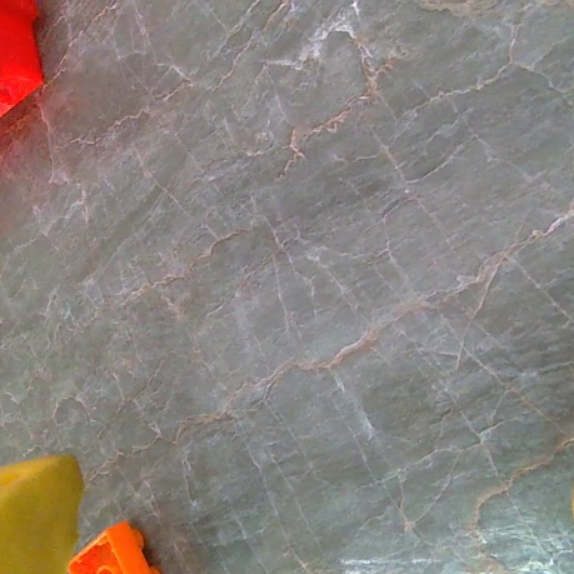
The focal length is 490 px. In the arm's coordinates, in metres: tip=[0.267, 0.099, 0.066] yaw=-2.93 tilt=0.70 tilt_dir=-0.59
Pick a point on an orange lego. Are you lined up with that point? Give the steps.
Orange lego: pixel (116, 573)
Where the gripper would land if lowered straight down: (423, 423)
Error right in the picture: about -0.115 m
Error up in the picture: about -0.066 m
Picture right, in the arm's axes = (cos(yaw), sin(yaw)) = (cos(-2.93), sin(-2.93)) = (-0.978, -0.210)
Picture up, in the arm's axes = (-sin(yaw), cos(yaw)) = (0.210, -0.978)
Move = error right * picture right + error up * picture up = -0.115 * (-0.978, -0.210) + (-0.066) * (0.210, -0.978) = (0.099, 0.089) m
New position = tip + move = (0.267, 0.099) + (0.099, 0.089) = (0.366, 0.188) m
Length of the move = sqrt(0.099^2 + 0.089^2) = 0.133 m
Lined up (within 0.02 m)? 0.133 >= 0.02, so no
